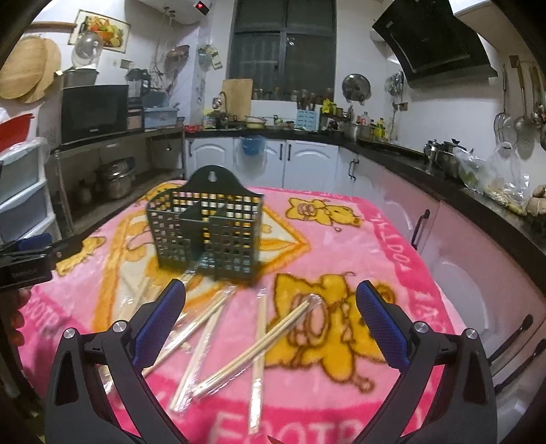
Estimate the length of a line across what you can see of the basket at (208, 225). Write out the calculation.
True size: about 17.4 cm
Edge pixels: (199, 273), (208, 165)
Size in the image = sqrt((208 - 199)^2 + (273 - 165)^2) = 108 px
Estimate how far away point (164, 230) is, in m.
0.296
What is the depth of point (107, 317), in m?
0.210
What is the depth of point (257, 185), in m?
1.698
